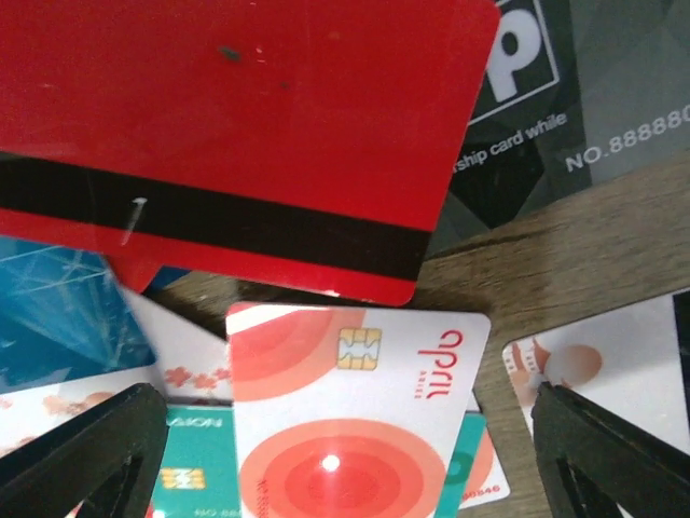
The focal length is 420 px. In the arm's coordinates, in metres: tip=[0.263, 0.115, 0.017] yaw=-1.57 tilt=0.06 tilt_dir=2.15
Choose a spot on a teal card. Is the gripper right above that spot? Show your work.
Teal card: pixel (197, 477)
Where the gripper would land: (350, 406)
Offset right in the picture ≈ -0.040 m
Offset up in the picture ≈ -0.028 m
Picture right, in the arm's axes = (cos(yaw), sin(yaw)) = (cos(-1.57), sin(-1.57)) = (0.001, -1.000)
Picture up, in the arm's axes = (-sin(yaw), cos(yaw)) = (1.000, 0.001)
Move = offset right * picture right + offset up * picture up = -0.040 * (0.001, -1.000) + (-0.028) * (1.000, 0.001) = (-0.028, 0.040) m
Goal = tip + move = (0.263, 0.115) + (-0.028, 0.040) = (0.235, 0.155) m
Distance to move = sqrt((-0.028)^2 + 0.040^2) = 0.049 m
Lined up (within 0.02 m)? 0.049 >= 0.02, so no
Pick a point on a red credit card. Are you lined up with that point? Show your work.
Red credit card: pixel (262, 140)
Where the gripper would land: (350, 406)
Offset right in the picture ≈ -0.015 m
Offset up in the picture ≈ 0.059 m
Picture right, in the arm's axes = (cos(yaw), sin(yaw)) = (cos(-1.57), sin(-1.57)) = (0.001, -1.000)
Picture up, in the arm's axes = (-sin(yaw), cos(yaw)) = (1.000, 0.001)
Move = offset right * picture right + offset up * picture up = -0.015 * (0.001, -1.000) + 0.059 * (1.000, 0.001) = (0.059, 0.015) m
Goal = tip + move = (0.263, 0.115) + (0.059, 0.015) = (0.322, 0.130) m
Distance to move = sqrt(0.059^2 + 0.015^2) = 0.061 m
Lined up (within 0.02 m)? 0.061 >= 0.02, so no
